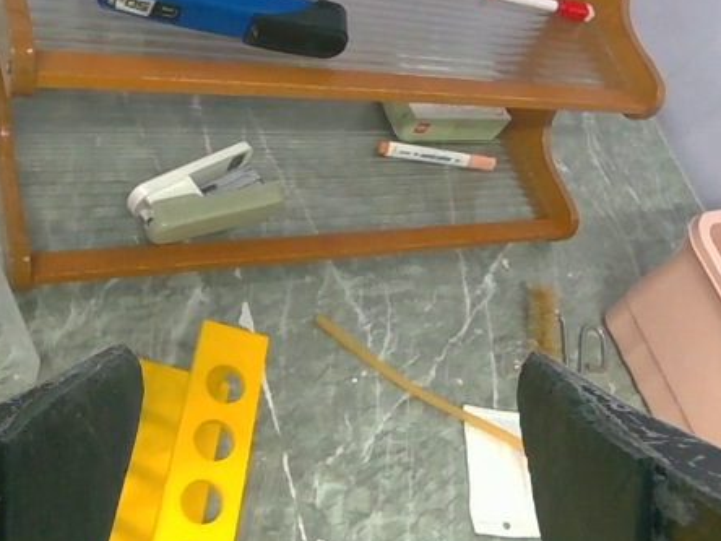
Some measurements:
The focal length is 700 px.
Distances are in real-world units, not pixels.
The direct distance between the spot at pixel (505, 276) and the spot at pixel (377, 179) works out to 147 millimetres.
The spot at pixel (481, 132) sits 670 millimetres from the camera.
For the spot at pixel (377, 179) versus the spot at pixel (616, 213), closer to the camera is the spot at pixel (377, 179).
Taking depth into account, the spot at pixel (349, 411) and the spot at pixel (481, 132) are 311 millimetres apart.
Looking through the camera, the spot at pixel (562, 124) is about 801 millimetres away.
